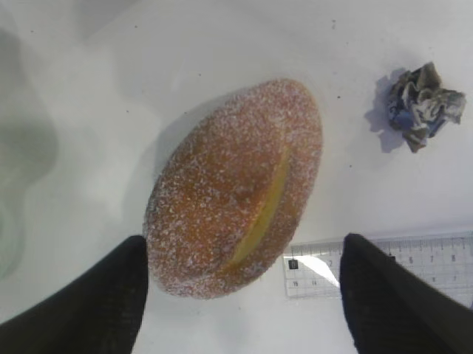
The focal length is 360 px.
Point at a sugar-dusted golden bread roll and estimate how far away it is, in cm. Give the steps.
Position in the image: (230, 195)
Edges: (172, 156), (298, 220)
Span in the image = √((298 - 172)² + (220 - 156)²) = 141 px
True span ≈ 5.7 cm
Distance from the camera = focal length × true span / span in the image = 360 × 5.7 / 141 = 14.6 cm
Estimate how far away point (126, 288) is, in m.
0.10
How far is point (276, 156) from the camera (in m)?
0.14
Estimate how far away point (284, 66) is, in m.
0.19
